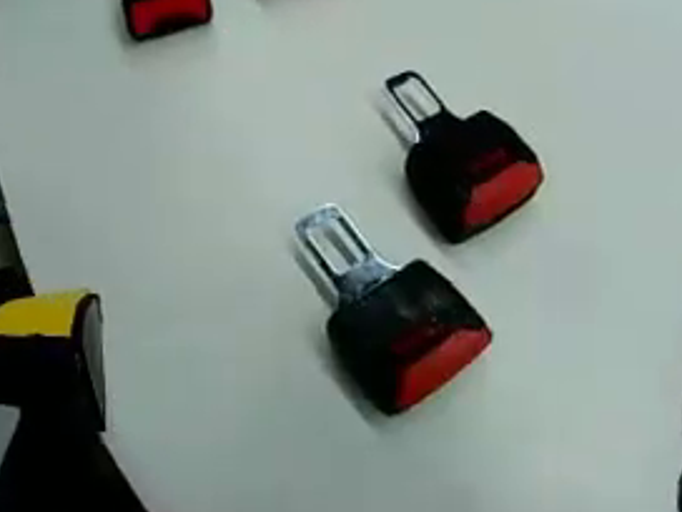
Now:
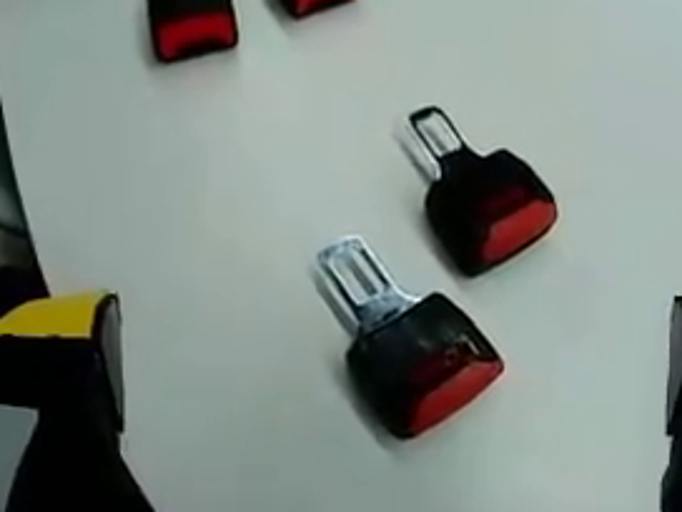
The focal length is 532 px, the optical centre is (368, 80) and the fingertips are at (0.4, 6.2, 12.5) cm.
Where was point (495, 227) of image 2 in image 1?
[478, 190]
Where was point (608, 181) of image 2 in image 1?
[593, 142]
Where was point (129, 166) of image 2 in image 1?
[105, 146]
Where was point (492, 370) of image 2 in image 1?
[480, 339]
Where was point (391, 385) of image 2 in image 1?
[374, 358]
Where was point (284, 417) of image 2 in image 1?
[268, 396]
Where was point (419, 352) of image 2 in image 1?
[403, 322]
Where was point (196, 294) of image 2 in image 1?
[175, 271]
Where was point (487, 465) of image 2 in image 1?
[480, 440]
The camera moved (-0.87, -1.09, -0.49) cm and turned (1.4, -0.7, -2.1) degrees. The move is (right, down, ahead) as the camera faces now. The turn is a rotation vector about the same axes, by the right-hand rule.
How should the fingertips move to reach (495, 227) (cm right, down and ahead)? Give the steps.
Same point in image 1: (478, 190)
Lens distortion: too large to triangulate
Estimated depth ≈ 22.6 cm
Right of the camera ≈ 5.6 cm
Down from the camera ≈ 6.5 cm
From the fingertips = (right, down, depth) - fingertips = (5.6, 6.5, 22.6) - (0.4, 6.2, 12.5) = (5.2, 0.3, 10.1) cm
Would closing now pinch that exact spot? no
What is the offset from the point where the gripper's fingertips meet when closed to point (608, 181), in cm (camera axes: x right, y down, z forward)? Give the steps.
Same point in image 1: (593, 142)
Lens distortion: too large to triangulate
Estimated depth ≈ 28.1 cm
Right of the camera ≈ 13.8 cm
Down from the camera ≈ 5.9 cm
From the fingertips = (right, down, depth) - fingertips = (13.8, 5.9, 28.1) - (0.4, 6.2, 12.5) = (13.4, -0.3, 15.6) cm
Would closing now pinch that exact spot? no
